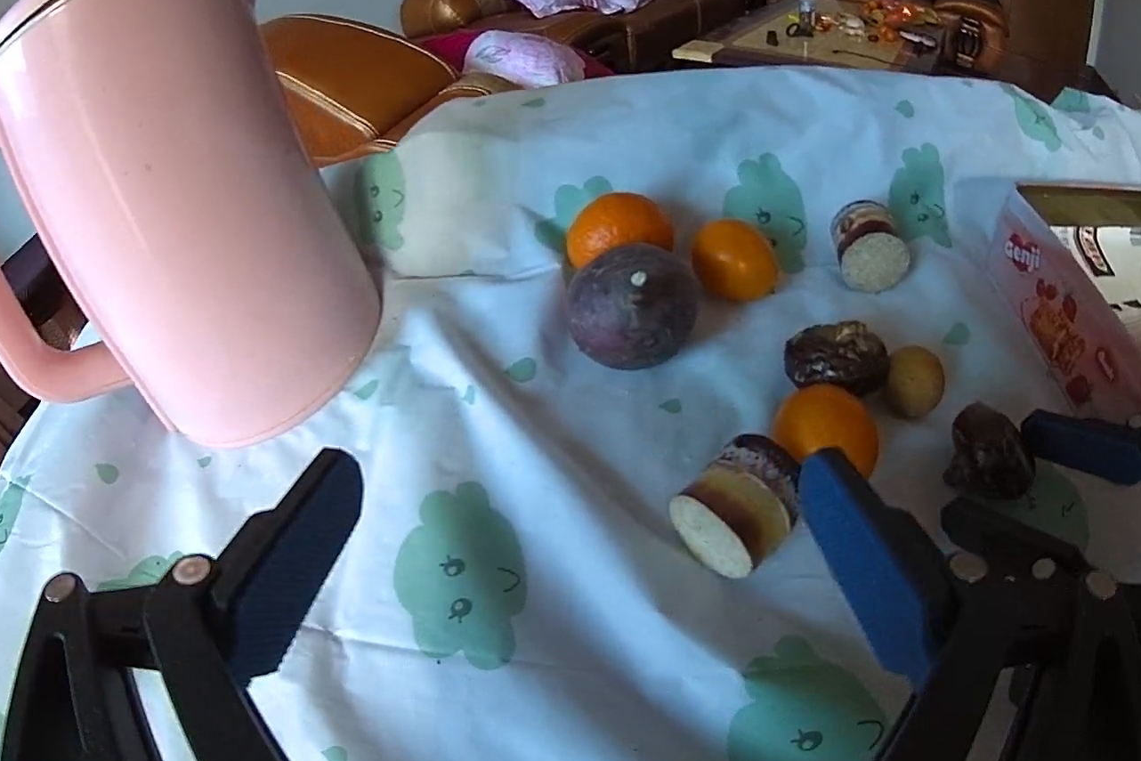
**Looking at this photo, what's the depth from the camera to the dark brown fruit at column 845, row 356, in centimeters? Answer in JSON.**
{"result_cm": 17.6}

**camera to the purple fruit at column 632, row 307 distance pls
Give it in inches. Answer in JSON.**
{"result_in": 7.5}

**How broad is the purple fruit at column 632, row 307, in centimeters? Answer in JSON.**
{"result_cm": 4.9}

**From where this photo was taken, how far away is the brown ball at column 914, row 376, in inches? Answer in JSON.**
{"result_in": 6.7}

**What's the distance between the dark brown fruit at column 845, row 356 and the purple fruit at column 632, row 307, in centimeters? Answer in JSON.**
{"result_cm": 7.8}

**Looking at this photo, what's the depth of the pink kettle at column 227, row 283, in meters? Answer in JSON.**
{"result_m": 0.182}

